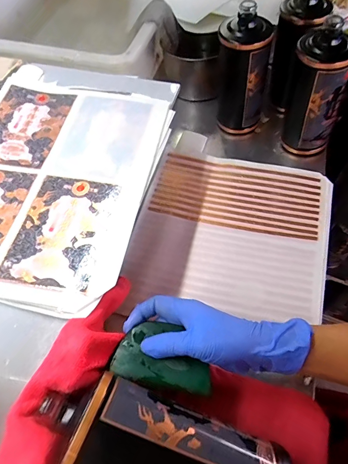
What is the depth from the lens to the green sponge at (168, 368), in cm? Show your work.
Edge pixels: (110, 363), (211, 380)
Actual size across the view ≈ 9.6 cm
Apparent size = √((211 - 110)² + (380 - 363)²) = 102 px
Focal length ≈ 330 px
Distance = focal length · actual size / apparent size = 330 · 9.6 / 102 = 31.1 cm
